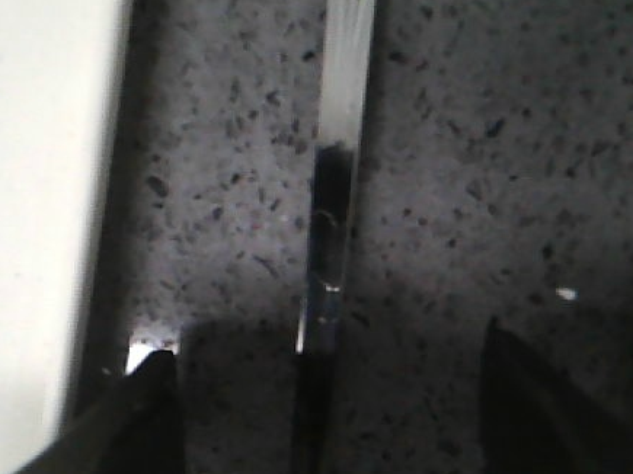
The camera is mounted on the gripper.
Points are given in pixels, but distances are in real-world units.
Operator: Now find how far the point at x=242, y=404 is from the point at x=188, y=444.
Robot: About 0.011 m
Operator: How far away from the viewer does the point at x=176, y=221 sit?
Robot: About 0.130 m
Operator: What is the distance between the camera and the point at x=188, y=444?
Robot: About 0.126 m
Operator: Estimate the distance from the camera to the point at x=176, y=189.
Robot: About 0.130 m
